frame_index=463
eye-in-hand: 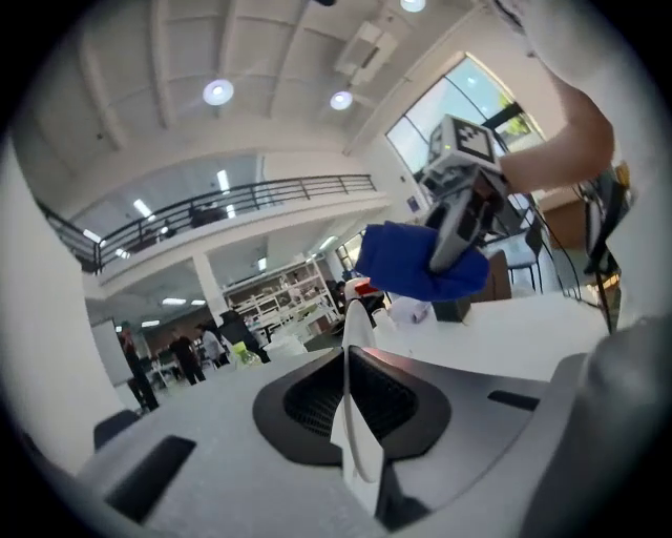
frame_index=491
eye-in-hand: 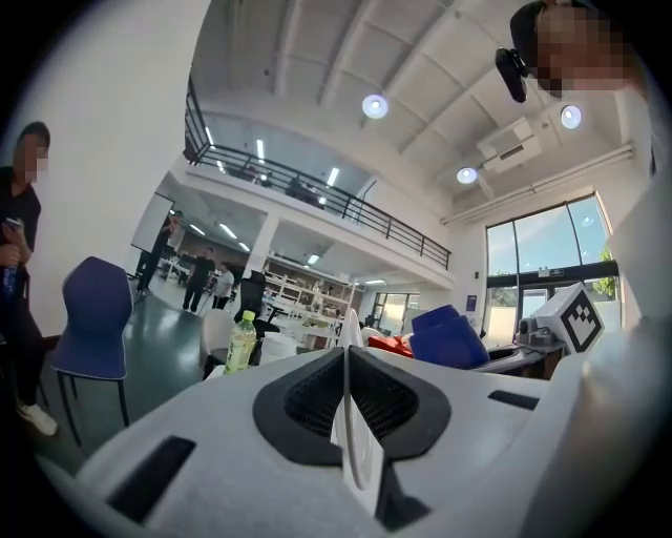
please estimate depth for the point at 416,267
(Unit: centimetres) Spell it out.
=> three hundred eighty-six centimetres
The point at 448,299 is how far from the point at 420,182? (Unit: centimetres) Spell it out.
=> three hundred eighty-three centimetres
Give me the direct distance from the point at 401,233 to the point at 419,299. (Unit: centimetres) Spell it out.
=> two hundred fifty-two centimetres
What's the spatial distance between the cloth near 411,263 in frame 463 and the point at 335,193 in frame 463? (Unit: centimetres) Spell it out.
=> four hundred fifty centimetres
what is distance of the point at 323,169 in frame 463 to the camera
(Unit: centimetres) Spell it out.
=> four hundred thirty-one centimetres
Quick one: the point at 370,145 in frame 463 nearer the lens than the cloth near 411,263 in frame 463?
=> no
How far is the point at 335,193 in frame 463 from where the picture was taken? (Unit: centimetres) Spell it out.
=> four hundred fifteen centimetres
